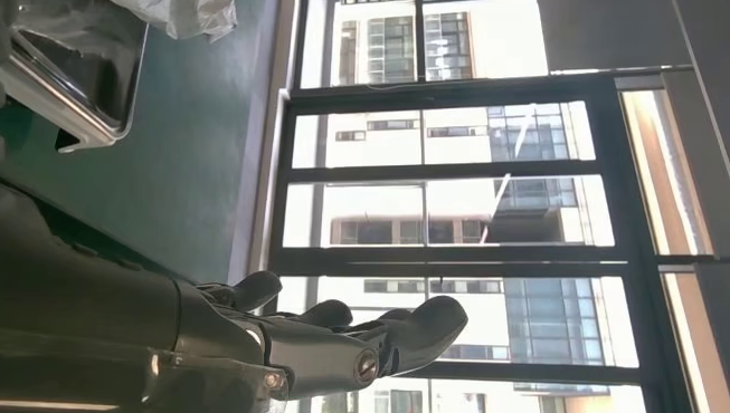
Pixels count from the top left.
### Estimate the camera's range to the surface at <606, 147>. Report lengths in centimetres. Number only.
186

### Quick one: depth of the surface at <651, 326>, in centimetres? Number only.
171

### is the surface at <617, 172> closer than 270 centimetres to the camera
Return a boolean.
true

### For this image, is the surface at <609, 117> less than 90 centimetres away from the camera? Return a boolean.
false

